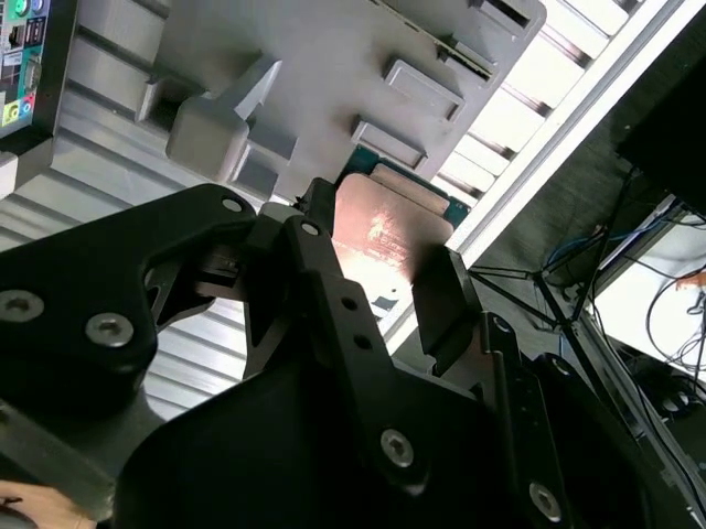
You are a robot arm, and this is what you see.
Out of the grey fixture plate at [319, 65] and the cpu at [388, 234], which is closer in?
Closer: the cpu
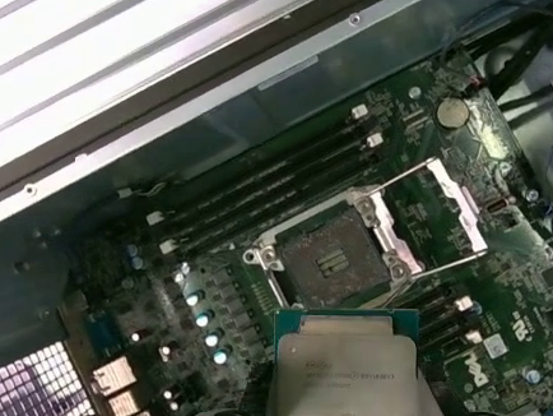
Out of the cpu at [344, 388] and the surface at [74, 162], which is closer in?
Closer: the cpu at [344, 388]
